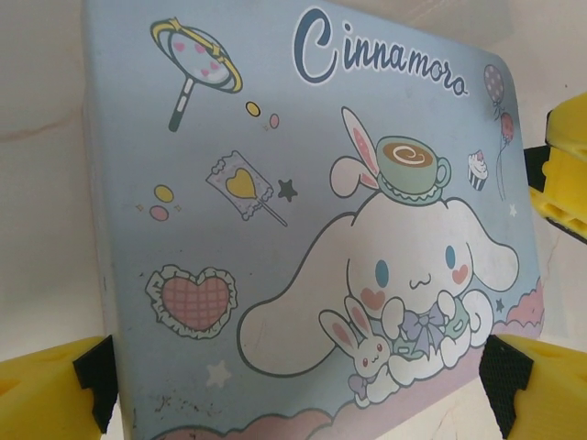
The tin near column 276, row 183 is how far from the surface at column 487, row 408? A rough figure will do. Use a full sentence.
Taking depth into account, the surface at column 487, row 408 and the tin near column 276, row 183 are 0.26 m apart.

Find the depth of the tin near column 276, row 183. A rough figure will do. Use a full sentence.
Along the camera's viewing axis, the tin near column 276, row 183 is 0.09 m out.

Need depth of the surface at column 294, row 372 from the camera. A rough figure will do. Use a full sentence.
Seen from the camera, the surface at column 294, row 372 lies at a depth of 0.09 m.

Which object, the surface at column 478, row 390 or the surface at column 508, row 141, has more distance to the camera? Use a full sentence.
Between the surface at column 478, row 390 and the surface at column 508, row 141, the one lying at greater depth is the surface at column 478, row 390.

